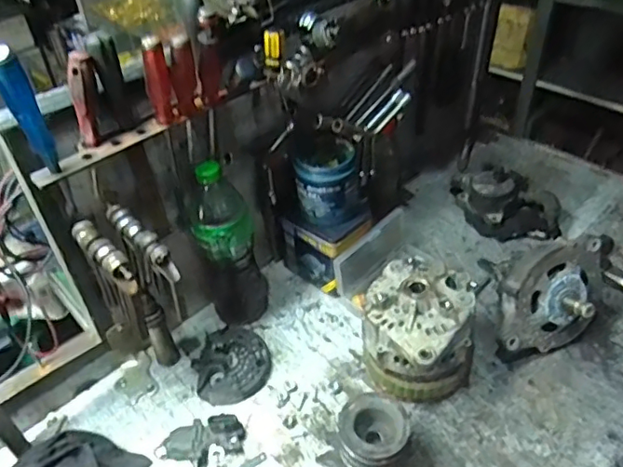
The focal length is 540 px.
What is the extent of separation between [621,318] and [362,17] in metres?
0.579

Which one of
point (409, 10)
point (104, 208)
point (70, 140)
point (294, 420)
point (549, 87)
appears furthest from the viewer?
point (549, 87)

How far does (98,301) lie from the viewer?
2.285 feet

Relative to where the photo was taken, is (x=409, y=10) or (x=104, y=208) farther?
(x=409, y=10)

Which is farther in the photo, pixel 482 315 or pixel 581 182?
pixel 581 182

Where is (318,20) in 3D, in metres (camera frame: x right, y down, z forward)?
(0.008, -0.270, 0.689)

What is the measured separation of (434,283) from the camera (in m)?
0.688

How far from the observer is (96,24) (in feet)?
4.020

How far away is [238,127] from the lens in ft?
2.390

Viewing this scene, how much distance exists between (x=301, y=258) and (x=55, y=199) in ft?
1.248

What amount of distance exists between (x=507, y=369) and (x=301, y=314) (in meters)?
0.305

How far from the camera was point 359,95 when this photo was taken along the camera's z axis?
2.780ft

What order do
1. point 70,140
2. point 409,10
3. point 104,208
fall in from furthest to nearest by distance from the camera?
point 409,10, point 104,208, point 70,140

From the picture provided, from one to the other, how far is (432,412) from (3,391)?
535 millimetres

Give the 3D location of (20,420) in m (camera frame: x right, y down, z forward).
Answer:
(-0.370, 0.237, 0.692)

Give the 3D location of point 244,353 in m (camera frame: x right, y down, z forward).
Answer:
(-0.095, 0.171, 0.772)

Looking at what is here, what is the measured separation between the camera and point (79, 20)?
1.285 metres

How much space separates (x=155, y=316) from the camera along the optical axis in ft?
2.368

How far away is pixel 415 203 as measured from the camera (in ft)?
3.389

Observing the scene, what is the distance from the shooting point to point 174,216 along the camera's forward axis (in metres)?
0.716

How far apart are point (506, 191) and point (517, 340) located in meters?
0.294

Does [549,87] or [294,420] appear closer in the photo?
[294,420]

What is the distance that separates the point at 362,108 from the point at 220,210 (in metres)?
0.287
